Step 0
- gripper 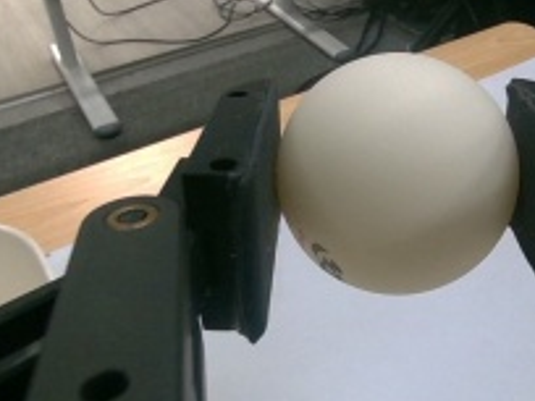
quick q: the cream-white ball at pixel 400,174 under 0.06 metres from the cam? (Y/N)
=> N.
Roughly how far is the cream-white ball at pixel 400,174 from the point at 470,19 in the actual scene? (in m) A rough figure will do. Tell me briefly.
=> Straight line: 1.62 metres.
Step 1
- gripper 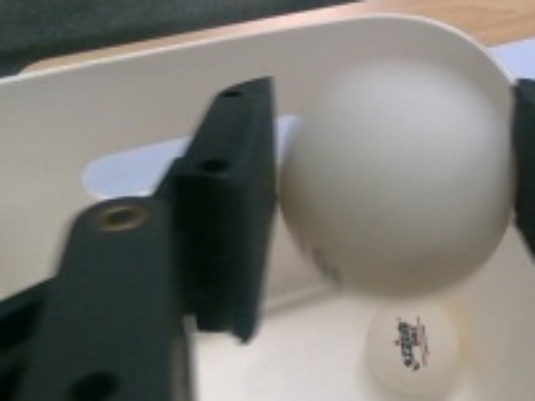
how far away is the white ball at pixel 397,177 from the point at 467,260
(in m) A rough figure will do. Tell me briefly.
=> Around 0.02 metres.
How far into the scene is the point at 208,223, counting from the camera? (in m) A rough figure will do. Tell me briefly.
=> I'd say 0.08 metres.
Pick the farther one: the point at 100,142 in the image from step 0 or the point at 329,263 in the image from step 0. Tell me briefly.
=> The point at 100,142 in the image from step 0, I'd say.
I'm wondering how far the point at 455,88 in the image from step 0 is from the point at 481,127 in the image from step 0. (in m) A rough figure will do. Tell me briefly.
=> That's roughly 0.01 metres.
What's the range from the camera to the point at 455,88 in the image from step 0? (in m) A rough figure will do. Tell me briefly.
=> I'd estimate 0.10 metres.
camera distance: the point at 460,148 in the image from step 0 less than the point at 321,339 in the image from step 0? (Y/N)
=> Y.
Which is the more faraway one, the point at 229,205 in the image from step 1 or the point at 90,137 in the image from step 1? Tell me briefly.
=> The point at 90,137 in the image from step 1 lies farther out.
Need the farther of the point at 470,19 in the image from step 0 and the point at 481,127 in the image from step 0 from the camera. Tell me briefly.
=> It would be the point at 470,19 in the image from step 0.
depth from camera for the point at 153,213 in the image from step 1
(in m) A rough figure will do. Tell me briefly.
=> Looks like 0.08 metres.
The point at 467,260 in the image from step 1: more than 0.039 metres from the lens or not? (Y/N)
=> Y.
